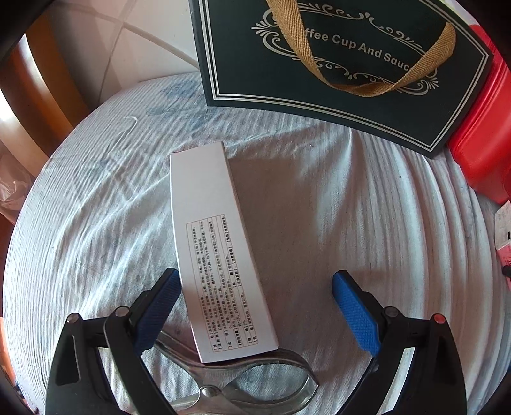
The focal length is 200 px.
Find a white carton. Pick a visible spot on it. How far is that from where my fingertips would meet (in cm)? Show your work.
Where the fingertips would meet: at (254, 266), depth ~ 13.1 cm
White carton: at (229, 317), depth ~ 8.4 cm
Ahead = object depth - fingertip depth = 8.4 - 13.1 = -4.7 cm
Right of the fingertips ~ -1.2 cm
Down from the fingertips ~ 1.4 cm
Straight-line distance = sqrt(ahead**2 + right**2 + down**2) = sqrt((-4.7)**2 + (-1.2)**2 + 1.4**2) = 5.0 cm
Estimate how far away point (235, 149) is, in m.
0.15
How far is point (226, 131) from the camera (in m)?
0.17
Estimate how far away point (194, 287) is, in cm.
9.0
